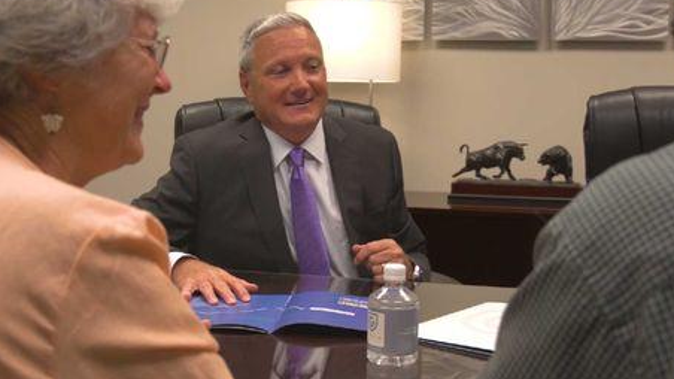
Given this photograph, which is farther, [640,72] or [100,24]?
[640,72]

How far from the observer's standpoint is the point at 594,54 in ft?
12.6

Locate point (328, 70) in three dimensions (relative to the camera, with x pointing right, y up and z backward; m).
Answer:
(-0.03, 0.46, -3.55)

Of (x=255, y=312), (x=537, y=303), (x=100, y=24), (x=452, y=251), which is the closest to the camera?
(x=537, y=303)

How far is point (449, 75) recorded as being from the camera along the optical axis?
13.0ft

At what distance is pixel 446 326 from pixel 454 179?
2216 mm

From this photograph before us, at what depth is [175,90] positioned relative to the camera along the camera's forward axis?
4.26 m

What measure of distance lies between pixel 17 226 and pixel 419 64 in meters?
3.27

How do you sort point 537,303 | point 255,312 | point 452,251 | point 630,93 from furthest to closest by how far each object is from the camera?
point 452,251, point 630,93, point 255,312, point 537,303

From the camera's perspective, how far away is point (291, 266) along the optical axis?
2.36 metres

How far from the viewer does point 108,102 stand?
112 centimetres

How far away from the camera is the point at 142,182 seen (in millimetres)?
4335

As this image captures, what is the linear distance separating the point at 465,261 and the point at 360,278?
3.92 ft

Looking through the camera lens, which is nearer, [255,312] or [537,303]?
[537,303]

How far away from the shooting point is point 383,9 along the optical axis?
3529 millimetres

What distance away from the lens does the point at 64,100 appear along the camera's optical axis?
108cm

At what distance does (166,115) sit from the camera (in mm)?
4286

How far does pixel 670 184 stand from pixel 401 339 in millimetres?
852

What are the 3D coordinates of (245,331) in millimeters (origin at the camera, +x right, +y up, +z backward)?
(-165, -255, -1625)

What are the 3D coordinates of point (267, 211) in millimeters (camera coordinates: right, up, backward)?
(-184, -57, -2407)

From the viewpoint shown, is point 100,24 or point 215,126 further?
point 215,126

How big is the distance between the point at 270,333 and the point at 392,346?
0.27 m

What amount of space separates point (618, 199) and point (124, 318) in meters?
0.46
